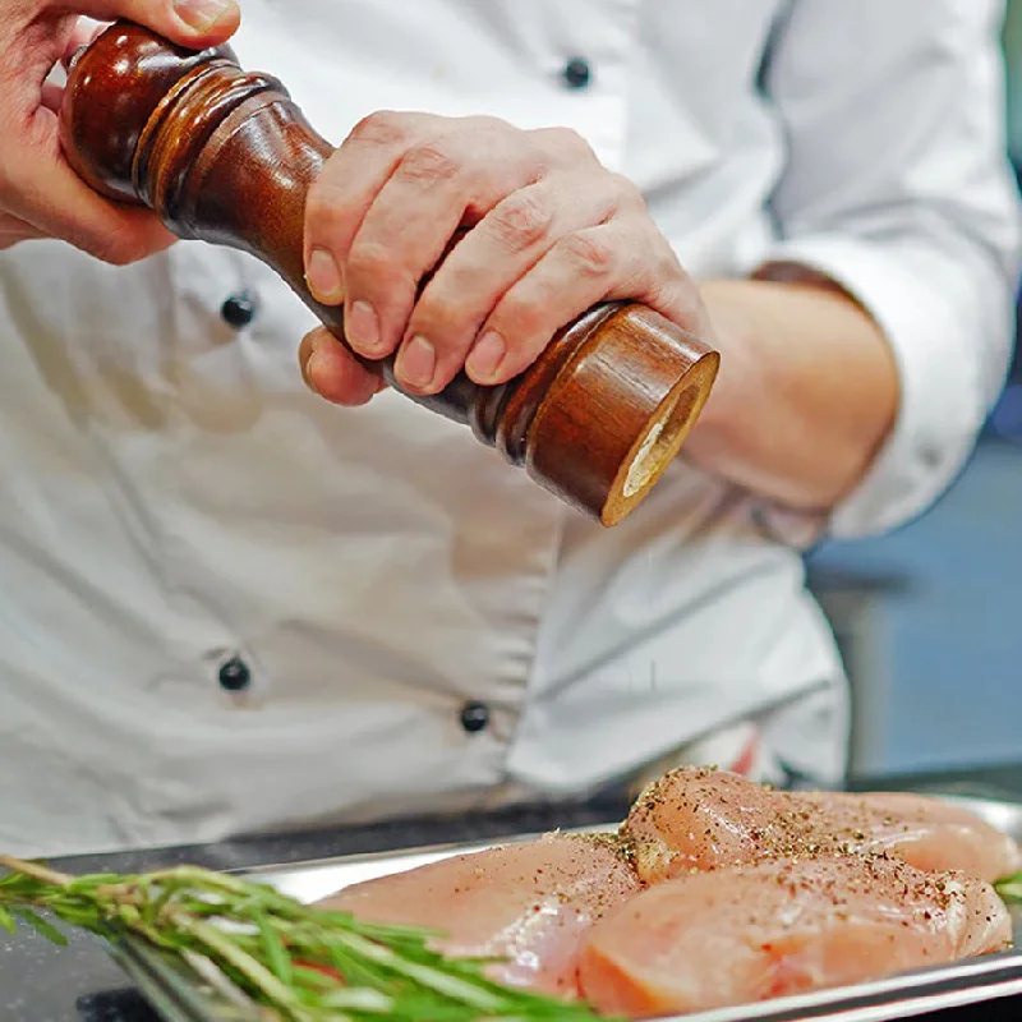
Estimate the wooden pepper mill near column 259, row 206's real width, not how big it looks in the image.
approximately 5.5 cm
What's the z-distance of the raw chicken breast near column 782, row 933 from the camera?
approximately 70.4 cm
Tell me how long the wooden pepper mill near column 259, row 206 is, end to end.
approximately 22.1 cm
How far off is the wooden pepper mill near column 259, row 206 from whoever took this picture?
approximately 75.2 cm
